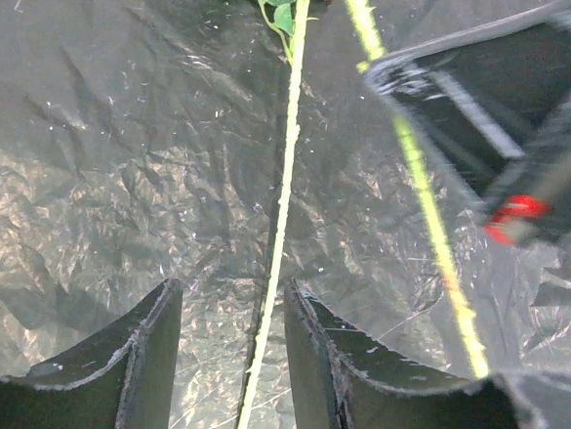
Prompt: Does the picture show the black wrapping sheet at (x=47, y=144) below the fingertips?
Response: No.

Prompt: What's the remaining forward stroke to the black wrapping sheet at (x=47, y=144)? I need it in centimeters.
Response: 9.8 cm.

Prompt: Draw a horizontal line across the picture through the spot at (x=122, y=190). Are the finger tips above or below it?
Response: Below.

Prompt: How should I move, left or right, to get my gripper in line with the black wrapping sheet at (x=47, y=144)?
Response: Left.

